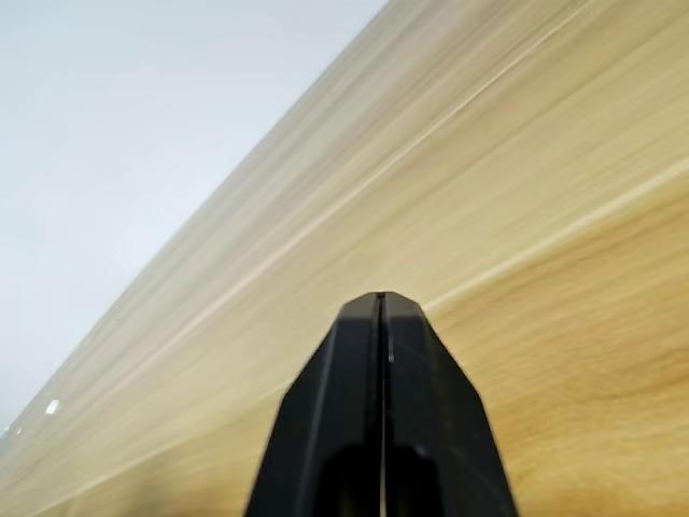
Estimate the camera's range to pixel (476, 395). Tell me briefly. It's about 0.065 meters away.
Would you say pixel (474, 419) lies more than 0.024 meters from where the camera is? yes
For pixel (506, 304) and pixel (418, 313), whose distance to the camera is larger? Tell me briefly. Pixel (506, 304) is further away.
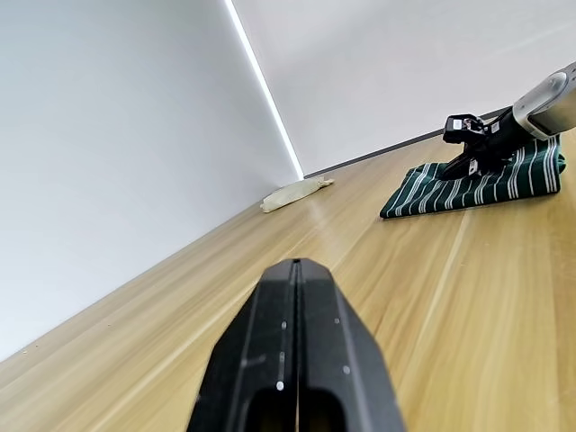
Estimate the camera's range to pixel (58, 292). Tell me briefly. It's about 0.545 meters away.
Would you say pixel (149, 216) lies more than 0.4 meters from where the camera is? yes
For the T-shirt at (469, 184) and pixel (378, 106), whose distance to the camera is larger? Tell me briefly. Pixel (378, 106) is further away.
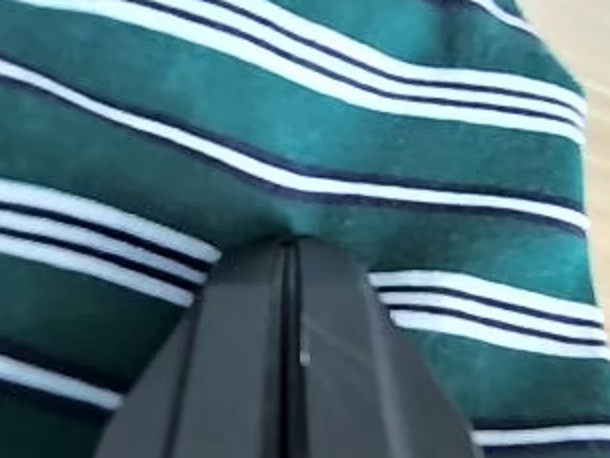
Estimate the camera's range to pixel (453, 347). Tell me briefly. It's about 0.099 meters away.
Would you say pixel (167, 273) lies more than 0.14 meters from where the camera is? no
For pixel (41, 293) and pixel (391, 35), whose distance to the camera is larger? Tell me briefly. Pixel (391, 35) is further away.
